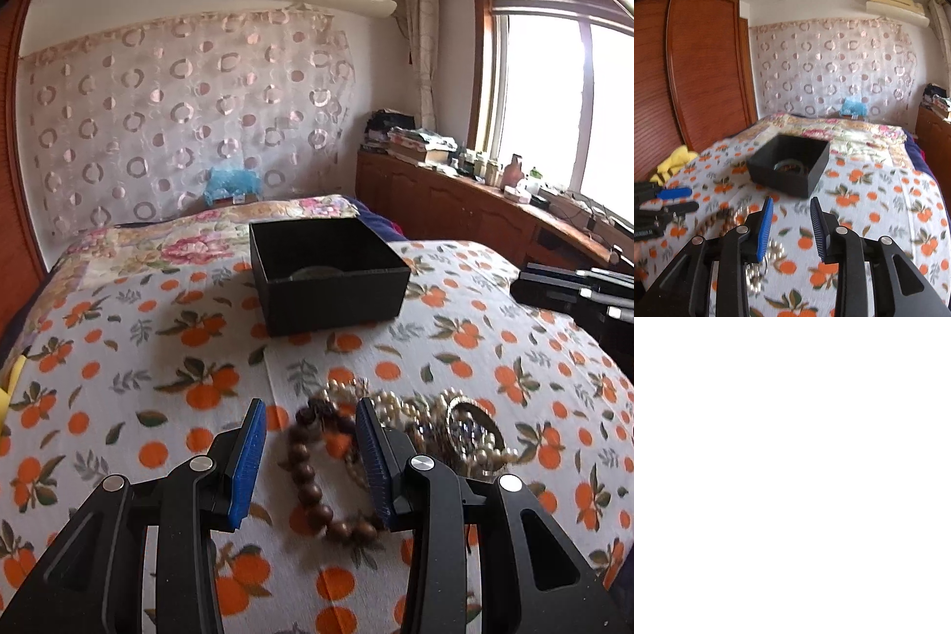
does the bed at (118, 341) exceed 200 millimeters in distance from the camera
(Y/N)
=> Y.
does the black box at (337, 302) exceed 500 millimeters in distance from the camera
(Y/N)
=> N.
does point (151, 313) exceed 400 millimeters in distance from the camera
(Y/N)
=> N.
does point (293, 253) exceed 100 millimeters in distance from the camera
(Y/N)
=> Y.
